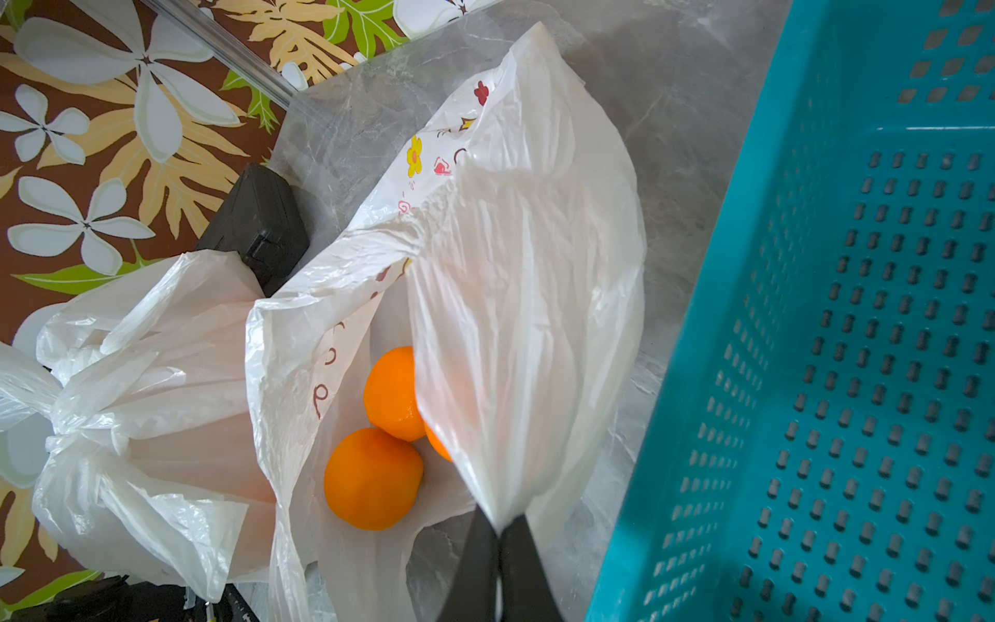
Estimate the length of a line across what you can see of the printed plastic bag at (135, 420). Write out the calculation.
Real size ≈ 29.3 cm
Edge pixels: (126, 274), (145, 579)
Size in pixels = √((145 − 126)² + (579 − 274)²) = 306 px
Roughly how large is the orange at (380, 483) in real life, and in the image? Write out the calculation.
Real size ≈ 7.3 cm
Edge pixels: (329, 460), (415, 500)
Size in pixels = √((415 − 329)² + (500 − 460)²) = 95 px
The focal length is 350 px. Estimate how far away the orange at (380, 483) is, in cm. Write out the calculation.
Distance from the camera = focal length × real size ÷ size in pixels = 350 × 7.3 ÷ 95 = 26.9 cm
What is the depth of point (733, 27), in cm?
26.5
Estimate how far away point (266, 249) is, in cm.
47.8
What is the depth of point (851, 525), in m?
0.17
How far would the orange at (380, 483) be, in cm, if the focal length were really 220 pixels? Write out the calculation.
Distance from the camera = focal length × real size ÷ size in pixels = 220 × 7.3 ÷ 95 = 16.9 cm
